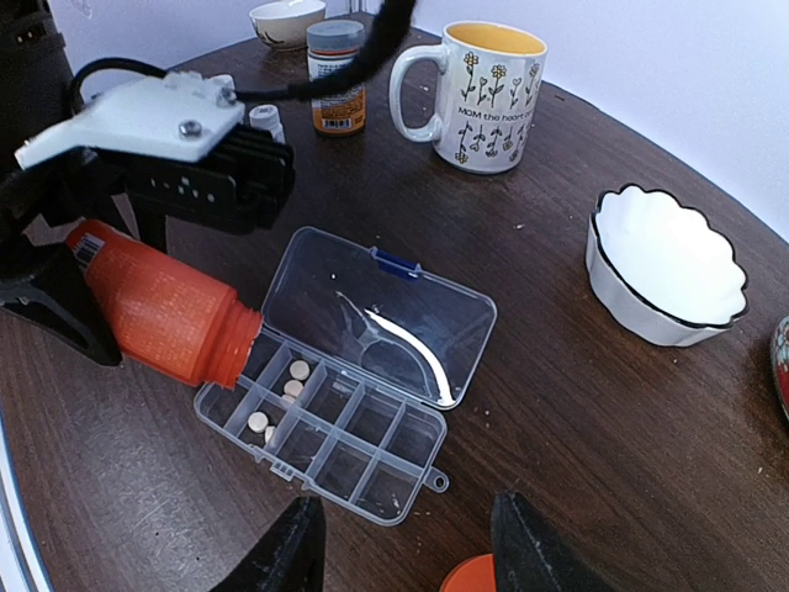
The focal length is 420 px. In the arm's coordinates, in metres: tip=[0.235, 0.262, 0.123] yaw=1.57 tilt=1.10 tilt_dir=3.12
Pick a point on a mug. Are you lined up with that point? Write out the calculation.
Mug: pixel (488, 62)
Where the gripper would land if lowered vertically: (399, 550)
Offset right in the picture ≈ 0.066 m
Offset up in the picture ≈ 0.287 m
Picture right, in the arm's axes = (cos(yaw), sin(yaw)) = (cos(1.57), sin(1.57)) = (0.001, 1.000)
Picture up, in the arm's axes = (-sin(yaw), cos(yaw)) = (-1.000, 0.001)
Move = offset right * picture right + offset up * picture up = 0.066 * (0.001, 1.000) + 0.287 * (-1.000, 0.001) = (-0.287, 0.066) m
Target = tip + move = (0.235, 0.262) + (-0.287, 0.066) = (-0.052, 0.328) m
Length of the move = sqrt((-0.287)^2 + 0.066^2) = 0.294 m
Lined up (within 0.02 m)? 0.294 >= 0.02, so no
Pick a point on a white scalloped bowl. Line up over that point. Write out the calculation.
White scalloped bowl: pixel (667, 276)
Where the gripper would land if lowered vertically: (399, 550)
Offset right in the picture ≈ 0.216 m
Offset up in the picture ≈ 0.174 m
Picture right, in the arm's axes = (cos(yaw), sin(yaw)) = (cos(1.57), sin(1.57)) = (0.001, 1.000)
Picture up, in the arm's axes = (-sin(yaw), cos(yaw)) = (-1.000, 0.001)
Move = offset right * picture right + offset up * picture up = 0.216 * (0.001, 1.000) + 0.174 * (-1.000, 0.001) = (-0.174, 0.216) m
Target = tip + move = (0.235, 0.262) + (-0.174, 0.216) = (0.061, 0.478) m
Length of the move = sqrt((-0.174)^2 + 0.216^2) = 0.277 m
Lined up before the move (within 0.02 m)? 0.277 >= 0.02, so no
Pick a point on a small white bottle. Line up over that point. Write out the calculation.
Small white bottle: pixel (269, 117)
Where the gripper would land if lowered vertically: (399, 550)
Offset right in the picture ≈ -0.110 m
Offset up in the picture ≈ 0.307 m
Picture right, in the arm's axes = (cos(yaw), sin(yaw)) = (cos(1.57), sin(1.57)) = (0.001, 1.000)
Picture up, in the arm's axes = (-sin(yaw), cos(yaw)) = (-1.000, 0.001)
Move = offset right * picture right + offset up * picture up = -0.110 * (0.001, 1.000) + 0.307 * (-1.000, 0.001) = (-0.307, -0.110) m
Target = tip + move = (0.235, 0.262) + (-0.307, -0.110) = (-0.072, 0.152) m
Length of the move = sqrt((-0.307)^2 + (-0.110)^2) = 0.326 m
Lined up before the move (within 0.02 m)? 0.326 >= 0.02, so no
